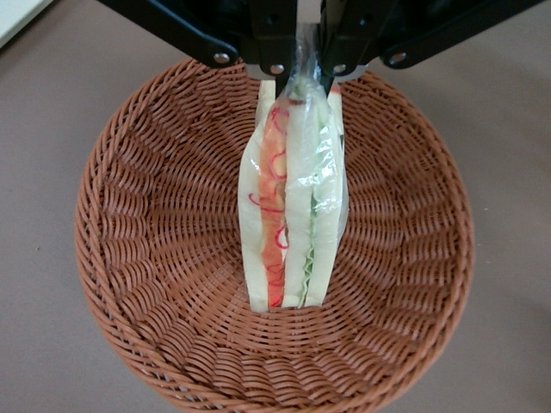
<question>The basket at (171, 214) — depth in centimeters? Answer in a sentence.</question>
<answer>Looking through the camera, the basket at (171, 214) is about 27.6 centimetres away.</answer>
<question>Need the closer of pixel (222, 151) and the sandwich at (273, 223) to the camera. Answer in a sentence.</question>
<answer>When pixel (222, 151) and the sandwich at (273, 223) are compared by distance to the camera, the closer is the sandwich at (273, 223).</answer>
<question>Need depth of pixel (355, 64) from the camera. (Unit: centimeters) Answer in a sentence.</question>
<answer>From where the picture was taken, pixel (355, 64) is about 11.5 centimetres away.</answer>
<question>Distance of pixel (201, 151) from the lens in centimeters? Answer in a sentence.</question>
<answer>The depth of pixel (201, 151) is 29.7 centimetres.</answer>
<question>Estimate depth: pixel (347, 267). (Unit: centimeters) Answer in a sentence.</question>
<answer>The picture puts pixel (347, 267) at a depth of 27.9 centimetres.</answer>
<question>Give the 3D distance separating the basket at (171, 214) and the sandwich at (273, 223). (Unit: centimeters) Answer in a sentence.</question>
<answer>The real-world distance between the basket at (171, 214) and the sandwich at (273, 223) is approximately 15.5 centimetres.</answer>
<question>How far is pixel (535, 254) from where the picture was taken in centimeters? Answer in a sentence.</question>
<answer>Pixel (535, 254) lies at roughly 32.0 centimetres from the camera.</answer>
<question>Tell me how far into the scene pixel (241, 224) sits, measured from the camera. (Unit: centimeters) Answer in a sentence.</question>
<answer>Judging by eye, pixel (241, 224) is 15.1 centimetres from the camera.</answer>
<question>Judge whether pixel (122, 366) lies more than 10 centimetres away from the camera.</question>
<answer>yes</answer>
